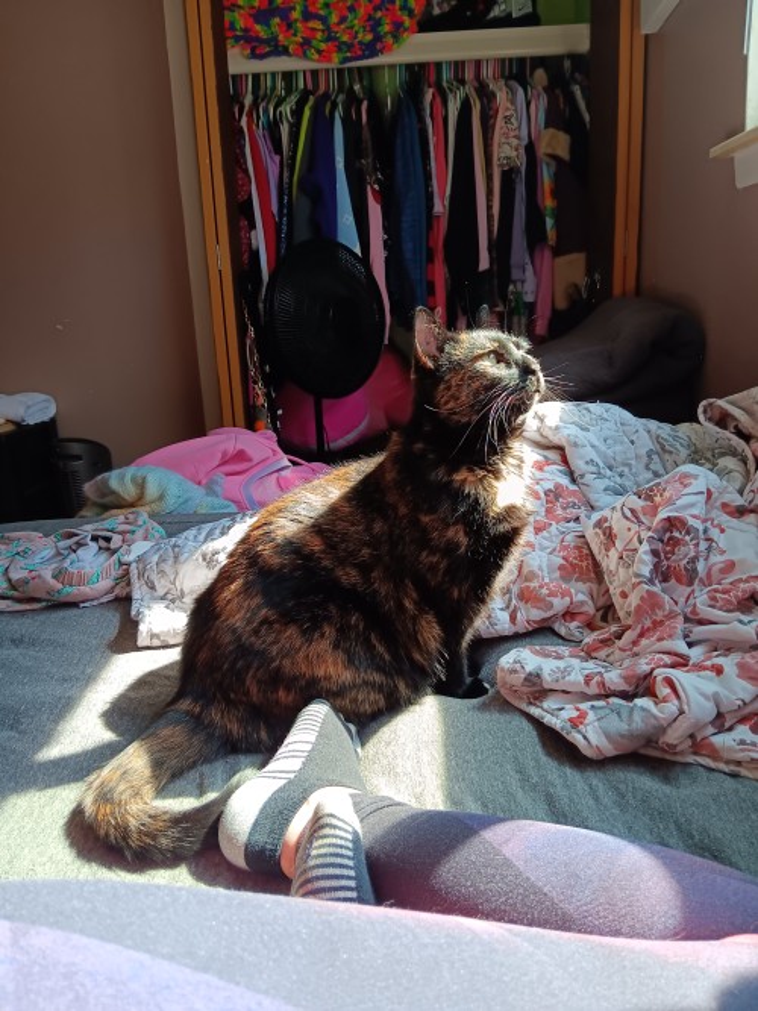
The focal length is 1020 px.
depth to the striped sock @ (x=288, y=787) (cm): 111.8
